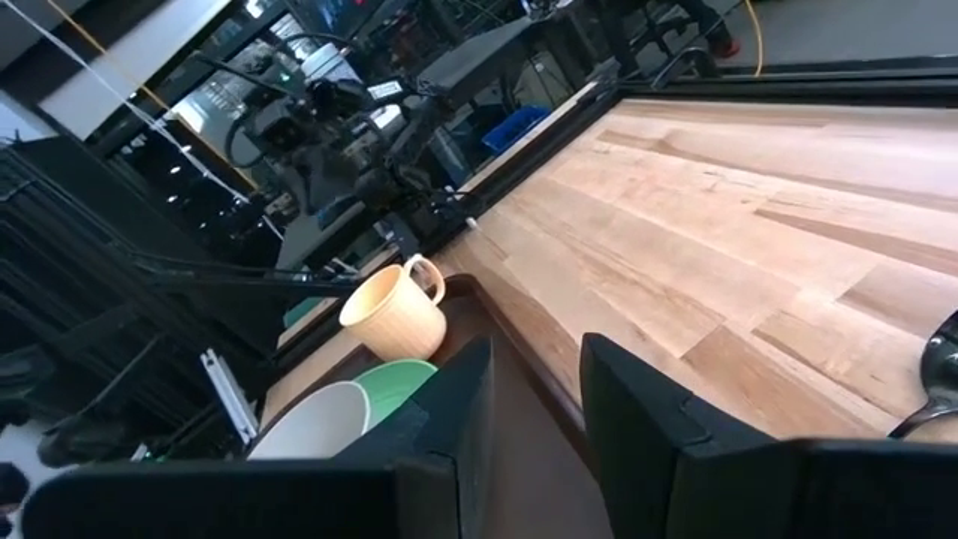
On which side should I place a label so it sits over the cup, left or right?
Left.

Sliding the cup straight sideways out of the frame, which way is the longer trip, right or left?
Right.

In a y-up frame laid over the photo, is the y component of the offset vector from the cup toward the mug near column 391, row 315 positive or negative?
Positive.

